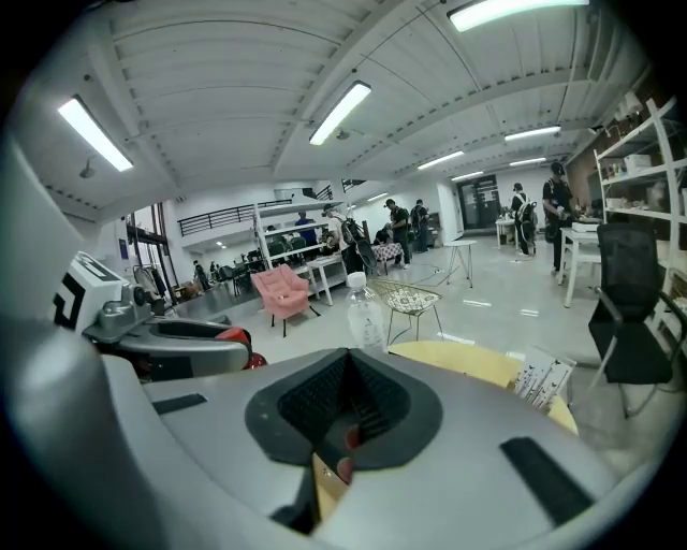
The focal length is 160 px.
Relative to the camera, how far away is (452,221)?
5.204 m

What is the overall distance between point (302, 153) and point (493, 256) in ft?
15.722

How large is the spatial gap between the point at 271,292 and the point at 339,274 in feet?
5.918

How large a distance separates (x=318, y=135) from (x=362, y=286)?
252.5 centimetres

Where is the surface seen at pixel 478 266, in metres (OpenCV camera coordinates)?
(2.589, -0.058, 2.722)

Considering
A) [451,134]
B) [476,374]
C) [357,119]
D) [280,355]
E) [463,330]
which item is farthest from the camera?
[451,134]

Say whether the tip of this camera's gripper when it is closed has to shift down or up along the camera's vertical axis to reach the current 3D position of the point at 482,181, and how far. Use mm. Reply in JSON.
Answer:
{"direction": "up", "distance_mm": 3266}

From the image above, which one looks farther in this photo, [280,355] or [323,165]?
[323,165]

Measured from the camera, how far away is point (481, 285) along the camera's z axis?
2087mm

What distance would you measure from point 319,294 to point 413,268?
2261 mm

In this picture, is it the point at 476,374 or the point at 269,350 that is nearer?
the point at 476,374

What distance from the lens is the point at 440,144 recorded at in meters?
3.083

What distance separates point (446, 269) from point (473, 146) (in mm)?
3316

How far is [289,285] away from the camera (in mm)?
2521

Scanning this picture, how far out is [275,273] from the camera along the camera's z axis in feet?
8.419

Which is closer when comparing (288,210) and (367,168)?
(288,210)

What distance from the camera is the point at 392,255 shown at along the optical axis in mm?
3719

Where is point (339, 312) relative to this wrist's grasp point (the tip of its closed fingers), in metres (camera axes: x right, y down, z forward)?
(-0.120, 0.601, 2.354)

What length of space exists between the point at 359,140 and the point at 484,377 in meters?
3.788

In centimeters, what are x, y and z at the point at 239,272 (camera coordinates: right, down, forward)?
(-315.6, 7.2, 422.8)

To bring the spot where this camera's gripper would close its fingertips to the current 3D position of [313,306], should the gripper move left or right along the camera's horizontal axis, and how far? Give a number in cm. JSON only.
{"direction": "left", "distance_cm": 60.6}

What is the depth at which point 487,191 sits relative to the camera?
4425 millimetres

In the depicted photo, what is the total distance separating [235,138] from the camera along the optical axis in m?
1.748

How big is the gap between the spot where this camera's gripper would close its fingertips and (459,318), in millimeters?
2014

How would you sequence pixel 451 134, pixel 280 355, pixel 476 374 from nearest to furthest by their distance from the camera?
pixel 476 374 → pixel 280 355 → pixel 451 134

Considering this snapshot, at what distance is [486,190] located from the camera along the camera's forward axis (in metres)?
4.436

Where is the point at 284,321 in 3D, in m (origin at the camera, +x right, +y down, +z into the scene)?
(-0.899, 0.741, 2.171)
